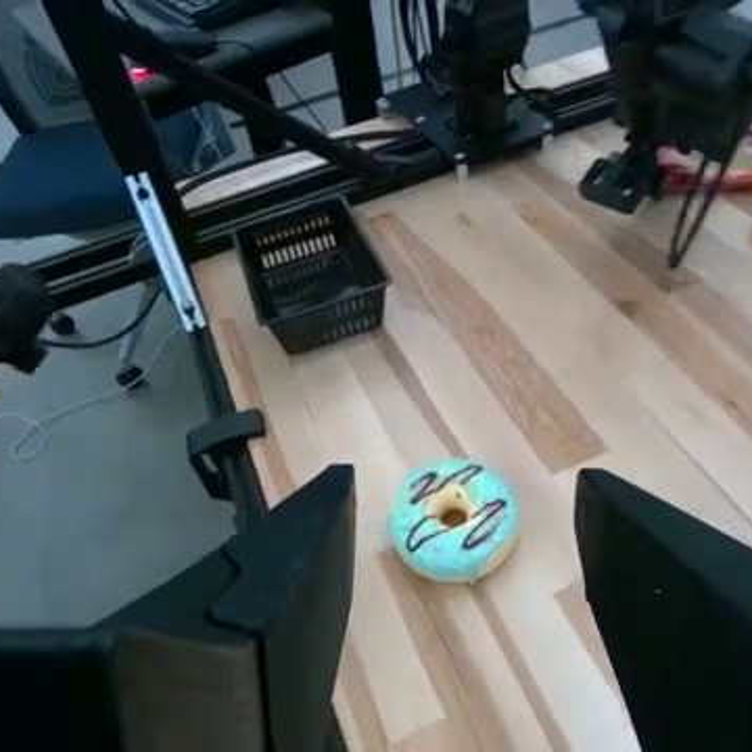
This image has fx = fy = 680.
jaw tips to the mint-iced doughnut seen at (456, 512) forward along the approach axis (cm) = 27
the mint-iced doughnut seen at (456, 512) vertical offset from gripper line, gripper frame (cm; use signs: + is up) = -17
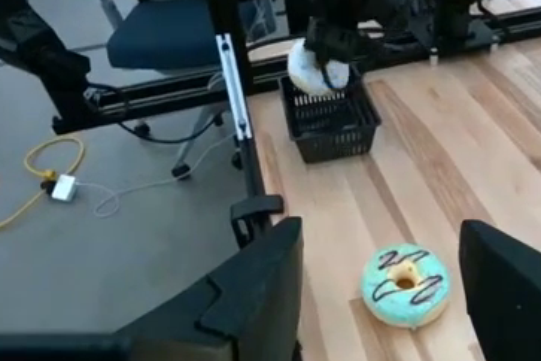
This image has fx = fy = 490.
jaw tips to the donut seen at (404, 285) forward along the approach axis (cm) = 29
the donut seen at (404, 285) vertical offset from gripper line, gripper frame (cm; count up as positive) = -22
